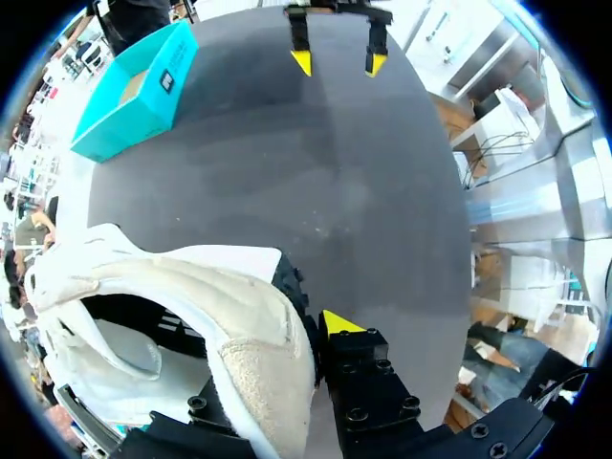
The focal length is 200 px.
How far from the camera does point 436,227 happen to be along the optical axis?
342 millimetres

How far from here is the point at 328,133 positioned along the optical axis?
1.141 feet

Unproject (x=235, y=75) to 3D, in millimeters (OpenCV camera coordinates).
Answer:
(-166, -382, 355)

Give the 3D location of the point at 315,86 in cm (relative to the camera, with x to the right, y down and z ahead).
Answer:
(2.3, -32.2, 35.7)

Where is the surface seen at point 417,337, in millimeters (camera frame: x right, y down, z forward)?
(228, 209, 324)

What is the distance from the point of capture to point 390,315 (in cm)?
32.7

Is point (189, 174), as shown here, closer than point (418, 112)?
Yes

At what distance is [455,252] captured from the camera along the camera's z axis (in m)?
0.340

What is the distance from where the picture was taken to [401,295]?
0.330 meters

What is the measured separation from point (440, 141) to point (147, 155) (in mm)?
677

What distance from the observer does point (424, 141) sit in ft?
1.167

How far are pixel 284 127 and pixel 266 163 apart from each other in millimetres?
82

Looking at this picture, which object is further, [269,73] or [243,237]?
[269,73]

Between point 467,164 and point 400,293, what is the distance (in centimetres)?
99.3

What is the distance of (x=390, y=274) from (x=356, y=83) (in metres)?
0.422

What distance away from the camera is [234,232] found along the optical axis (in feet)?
1.079

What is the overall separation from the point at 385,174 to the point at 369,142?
7.2 cm

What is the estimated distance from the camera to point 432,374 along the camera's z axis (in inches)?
12.48

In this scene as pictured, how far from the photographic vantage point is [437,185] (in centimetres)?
34.9

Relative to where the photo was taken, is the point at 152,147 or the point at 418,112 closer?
the point at 152,147

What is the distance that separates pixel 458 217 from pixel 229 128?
51.4 centimetres
